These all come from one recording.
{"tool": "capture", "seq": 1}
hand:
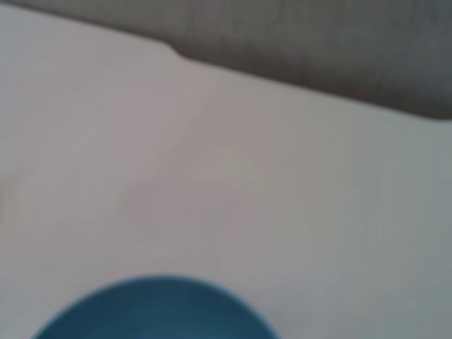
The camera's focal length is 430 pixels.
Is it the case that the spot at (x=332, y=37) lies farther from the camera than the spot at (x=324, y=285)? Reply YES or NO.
YES
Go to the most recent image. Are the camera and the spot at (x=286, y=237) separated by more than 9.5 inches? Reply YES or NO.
YES
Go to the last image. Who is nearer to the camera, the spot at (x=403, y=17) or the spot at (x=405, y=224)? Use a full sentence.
Between the spot at (x=403, y=17) and the spot at (x=405, y=224), the one that comes first in depth is the spot at (x=405, y=224).
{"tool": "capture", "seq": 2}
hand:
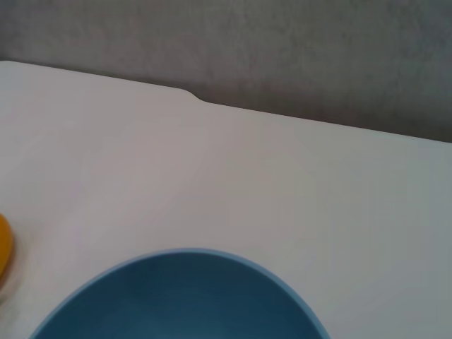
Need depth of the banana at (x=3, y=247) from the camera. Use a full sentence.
The banana at (x=3, y=247) has a depth from the camera of 14.7 inches.
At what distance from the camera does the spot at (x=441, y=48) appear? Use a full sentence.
The image puts the spot at (x=441, y=48) at a depth of 17.6 inches.
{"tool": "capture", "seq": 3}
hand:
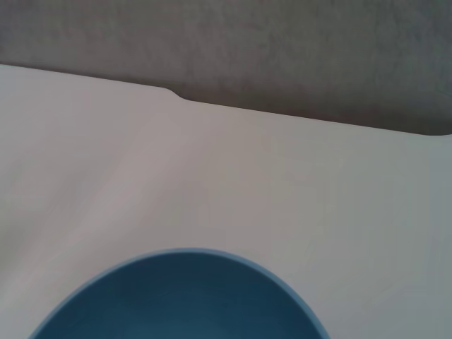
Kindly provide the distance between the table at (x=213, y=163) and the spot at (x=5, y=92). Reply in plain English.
Straight-line distance, the table at (x=213, y=163) to the spot at (x=5, y=92): 14.6 inches.
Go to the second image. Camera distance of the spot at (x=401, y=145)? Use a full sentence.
The spot at (x=401, y=145) appears at a camera distance of 18.5 inches.
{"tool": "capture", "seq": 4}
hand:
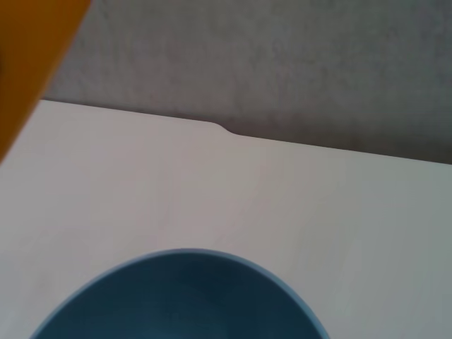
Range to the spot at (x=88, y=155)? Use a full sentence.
The distance between the lens and the spot at (x=88, y=155) is 22.7 inches.
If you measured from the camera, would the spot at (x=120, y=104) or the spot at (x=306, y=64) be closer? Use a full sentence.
The spot at (x=120, y=104) and the spot at (x=306, y=64) differ in depth, and the closer of them is the spot at (x=306, y=64).
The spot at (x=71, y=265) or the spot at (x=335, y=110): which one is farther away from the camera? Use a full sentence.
Out of the spot at (x=71, y=265) and the spot at (x=335, y=110), the one further from the camera is the spot at (x=335, y=110).
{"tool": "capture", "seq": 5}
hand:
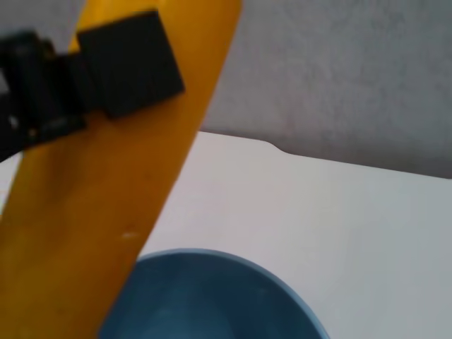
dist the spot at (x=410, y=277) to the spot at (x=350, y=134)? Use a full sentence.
In the real scene, the spot at (x=410, y=277) and the spot at (x=350, y=134) are separated by 9.0 inches, point to point.
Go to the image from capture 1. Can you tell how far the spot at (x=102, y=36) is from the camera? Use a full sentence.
From where the picture was taken, the spot at (x=102, y=36) is about 22.6 inches away.
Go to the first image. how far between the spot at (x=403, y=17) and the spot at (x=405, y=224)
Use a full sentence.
The real-world distance between the spot at (x=403, y=17) and the spot at (x=405, y=224) is approximately 8.6 inches.
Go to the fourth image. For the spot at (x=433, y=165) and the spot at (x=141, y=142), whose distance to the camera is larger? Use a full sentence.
As for the spot at (x=433, y=165) and the spot at (x=141, y=142), the farther away is the spot at (x=141, y=142).
